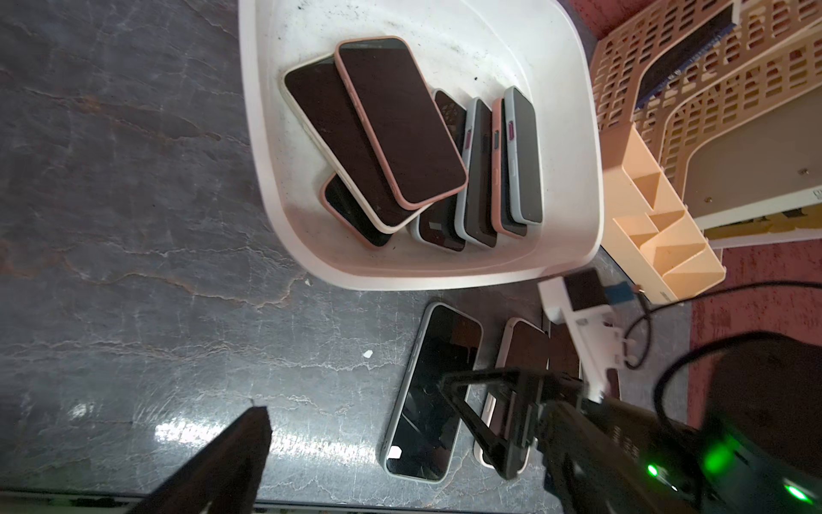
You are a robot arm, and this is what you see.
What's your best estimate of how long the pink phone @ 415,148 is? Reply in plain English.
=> Tip to tip, the pink phone @ 415,148 measures about 157 millimeters.
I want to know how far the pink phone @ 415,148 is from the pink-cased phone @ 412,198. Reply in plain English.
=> The distance of the pink phone @ 415,148 from the pink-cased phone @ 412,198 is about 46 millimeters.
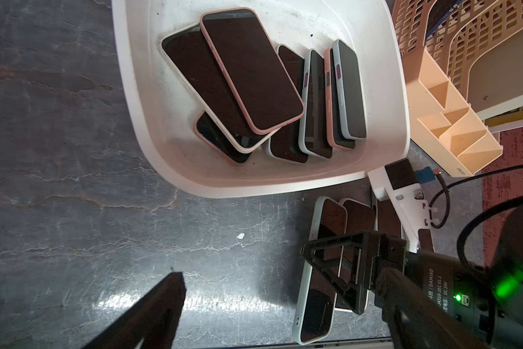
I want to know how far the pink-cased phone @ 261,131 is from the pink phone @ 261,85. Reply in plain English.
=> The distance of the pink-cased phone @ 261,131 from the pink phone @ 261,85 is about 54 millimeters.
